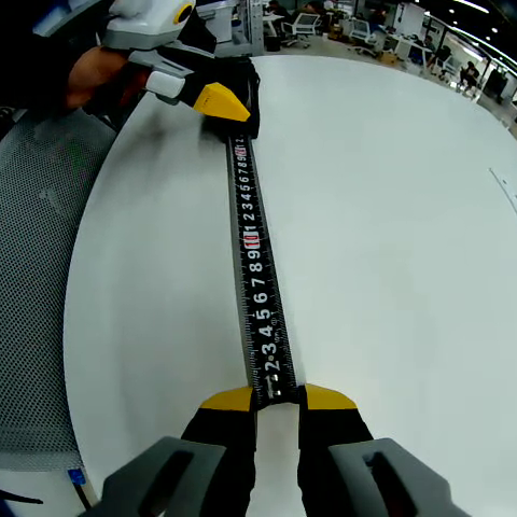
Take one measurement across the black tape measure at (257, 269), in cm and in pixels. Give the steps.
True size ~ 2.3 cm
Edge pixels: (236, 274), (274, 267)
Apparent size = sqrt((274 - 236)**2 + (274 - 267)**2) = 39 px
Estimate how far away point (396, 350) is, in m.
0.136
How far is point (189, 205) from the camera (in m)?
0.176
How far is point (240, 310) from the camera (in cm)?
14.5
